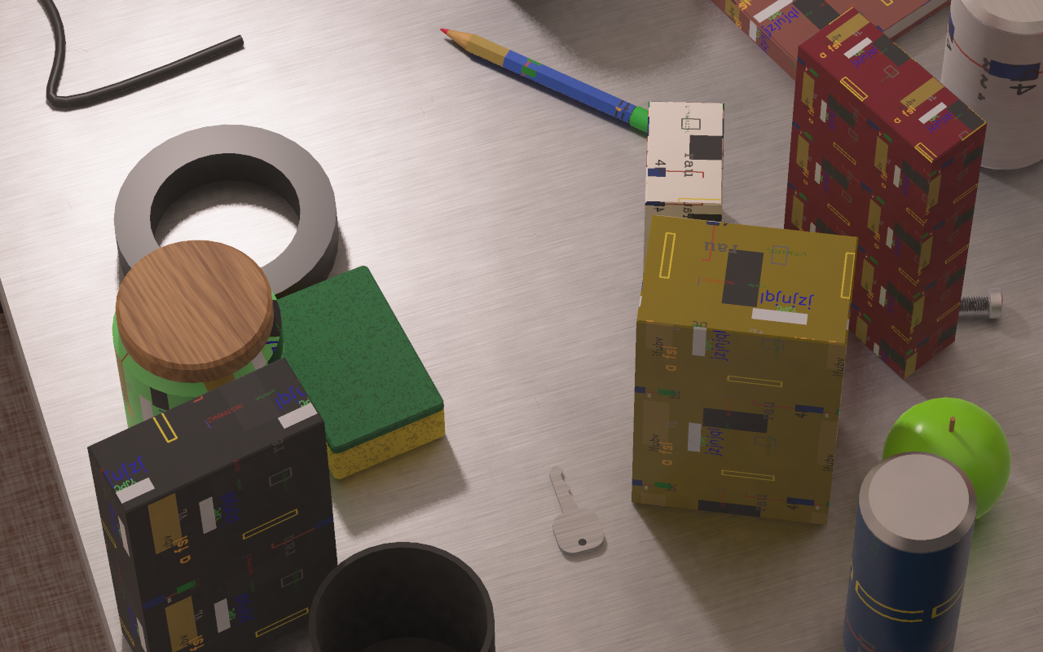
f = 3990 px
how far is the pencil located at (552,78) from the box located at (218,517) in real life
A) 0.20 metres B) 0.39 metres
B) 0.39 metres

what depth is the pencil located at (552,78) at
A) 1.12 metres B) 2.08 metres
B) 2.08 metres

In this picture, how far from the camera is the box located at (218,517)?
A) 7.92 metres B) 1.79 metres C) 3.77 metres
B) 1.79 metres

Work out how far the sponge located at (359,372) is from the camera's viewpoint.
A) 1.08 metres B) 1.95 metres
B) 1.95 metres

